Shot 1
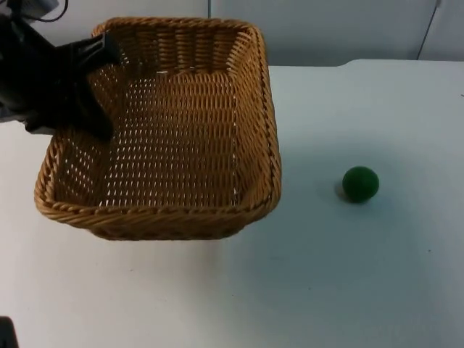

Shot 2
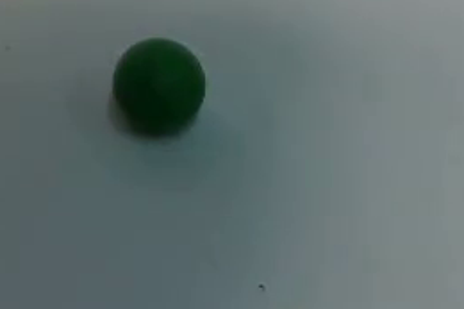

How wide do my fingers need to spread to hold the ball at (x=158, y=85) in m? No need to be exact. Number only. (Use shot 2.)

0.04

